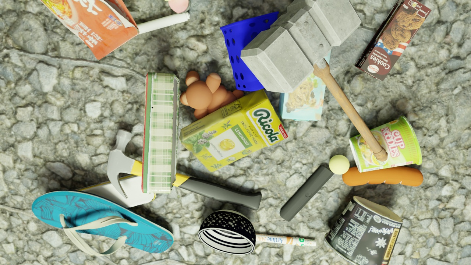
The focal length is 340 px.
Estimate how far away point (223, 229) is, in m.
0.680
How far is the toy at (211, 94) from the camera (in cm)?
64.0
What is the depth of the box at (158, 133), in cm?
60.3
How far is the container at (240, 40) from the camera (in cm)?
58.4
